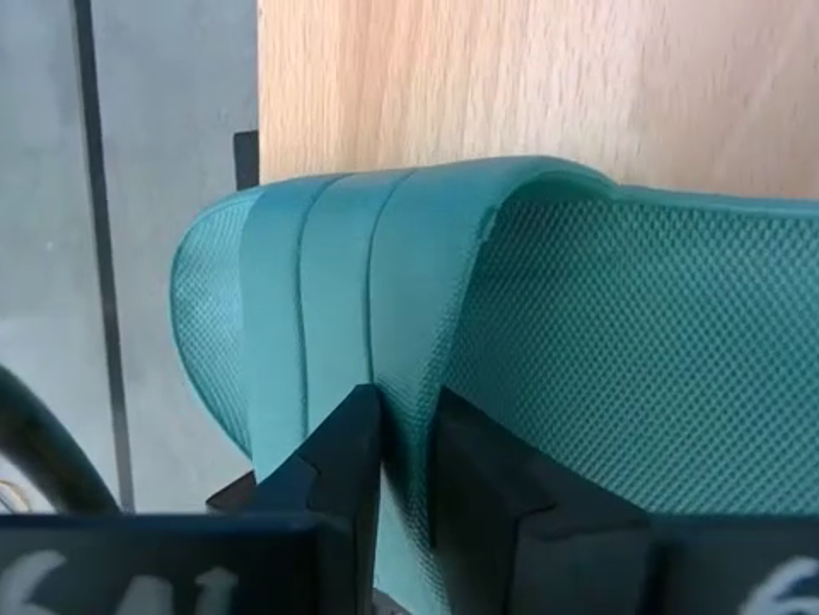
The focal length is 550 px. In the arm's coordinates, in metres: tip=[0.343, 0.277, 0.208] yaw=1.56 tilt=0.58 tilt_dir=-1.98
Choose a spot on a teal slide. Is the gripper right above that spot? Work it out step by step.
Teal slide: pixel (657, 323)
Where the gripper would land: (453, 379)
Error right in the image ≈ 0.043 m
Error up in the image ≈ 0.016 m
Image right, in the arm's axes = (cos(yaw), sin(yaw)) = (cos(1.56), sin(1.56)) = (0.011, 1.000)
Image up, in the arm's axes = (-sin(yaw), cos(yaw)) = (-1.000, 0.011)
Move = error right · image right + error up · image up = 0.043 · (0.011, 1.000) + 0.016 · (-1.000, 0.011) = (-0.016, 0.043) m
Goal = tip + move = (0.343, 0.277) + (-0.016, 0.043) = (0.327, 0.320) m
Length of the move = √((-0.016)² + 0.043²) = 0.046 m
Lined up (within 0.02 m)? 0.046 ≥ 0.02, so no
